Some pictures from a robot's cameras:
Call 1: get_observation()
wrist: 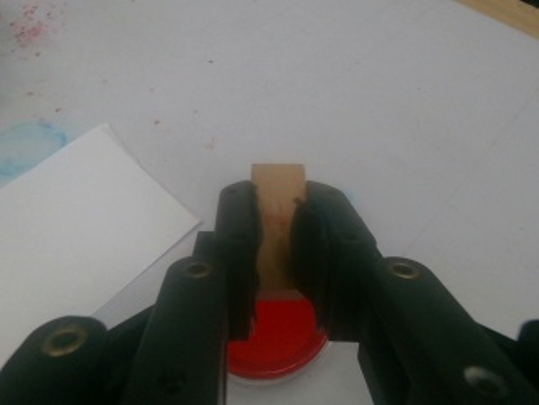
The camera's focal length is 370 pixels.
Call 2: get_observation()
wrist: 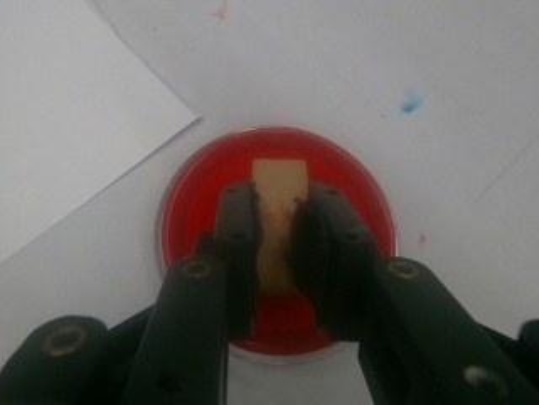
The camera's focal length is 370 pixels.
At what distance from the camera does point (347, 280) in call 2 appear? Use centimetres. 7.8 centimetres
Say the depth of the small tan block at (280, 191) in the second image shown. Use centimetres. 10.3 centimetres
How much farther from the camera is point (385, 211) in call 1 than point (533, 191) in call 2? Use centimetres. 7.8 centimetres
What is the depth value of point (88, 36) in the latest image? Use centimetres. 15.5 centimetres
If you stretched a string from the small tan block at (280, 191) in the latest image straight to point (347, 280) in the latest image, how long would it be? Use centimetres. 3.4 centimetres
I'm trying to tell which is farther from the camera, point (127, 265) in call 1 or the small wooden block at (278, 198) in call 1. point (127, 265) in call 1
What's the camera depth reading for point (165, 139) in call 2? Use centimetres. 14.2 centimetres
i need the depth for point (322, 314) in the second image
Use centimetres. 8.3 centimetres
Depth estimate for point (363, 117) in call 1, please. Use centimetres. 27.3 centimetres
